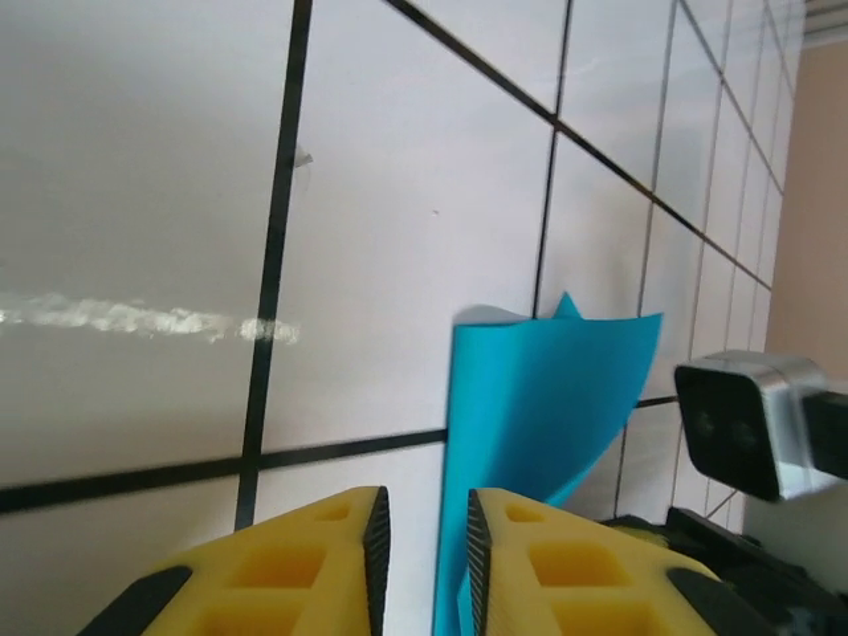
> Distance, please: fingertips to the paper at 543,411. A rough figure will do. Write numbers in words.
nine centimetres
